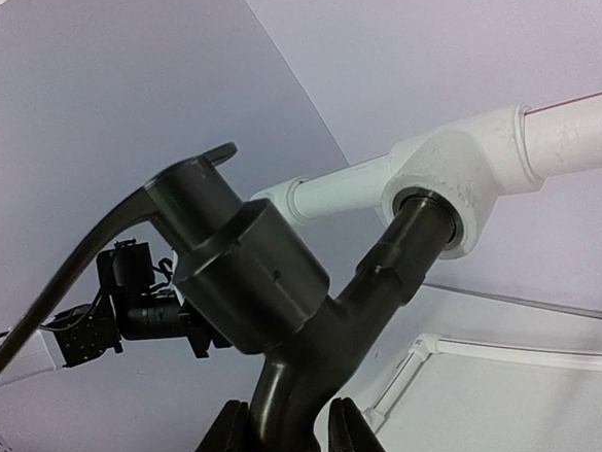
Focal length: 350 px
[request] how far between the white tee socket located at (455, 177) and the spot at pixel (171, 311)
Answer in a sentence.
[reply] Taking depth into account, the white tee socket located at (455, 177) and the spot at pixel (171, 311) are 35.1 cm apart.
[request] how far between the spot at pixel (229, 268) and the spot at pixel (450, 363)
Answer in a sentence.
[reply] Taking depth into account, the spot at pixel (229, 268) and the spot at pixel (450, 363) are 54.5 cm apart.
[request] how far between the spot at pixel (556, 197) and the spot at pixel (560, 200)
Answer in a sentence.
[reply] Taking depth into account, the spot at pixel (556, 197) and the spot at pixel (560, 200) are 0.7 cm apart.
